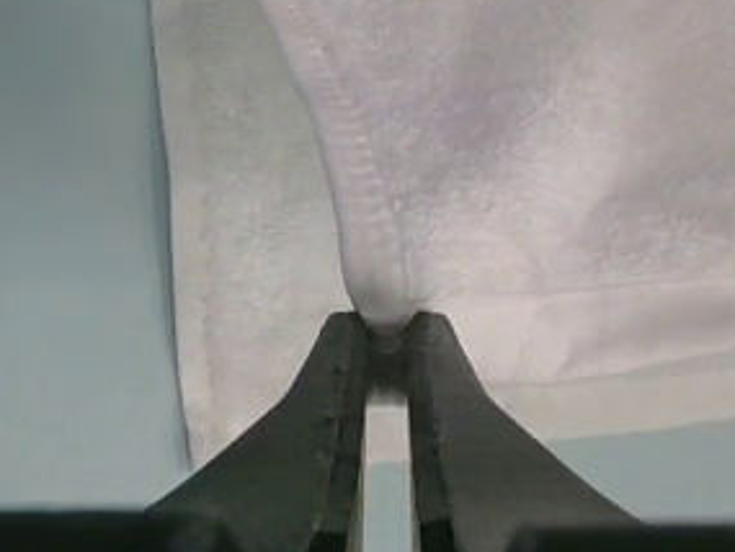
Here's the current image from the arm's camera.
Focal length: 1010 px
**What's the distance from my viewpoint to the spot at pixel [725, 163]? Give it in cm. Digits only.**
24.8

**What's the distance from my viewpoint to the spot at pixel [241, 42]? Give it in cm. Digits only.**
26.0

**What's the distance from my viewpoint to the spot at pixel [540, 452]? Give it in cm. Digits only.**
9.6

**What's the distance from my viewpoint to the spot at pixel [297, 99]? Give it in cm. Digits only.**
26.5

**What's the distance from my viewpoint to the spot at pixel [622, 416]? Give it in cm. Digits only.**
30.7

**What's the distance from my viewpoint to the spot at pixel [259, 230]? Give it in cm. Digits only.**
26.4

**Find the depth of the spot at pixel [684, 331]. Give it in cm. Digits only.**
24.1

**Let me check the distance from the spot at pixel [540, 452] to the spot at pixel [297, 99]. Give it in cm. Digits only.**
18.4

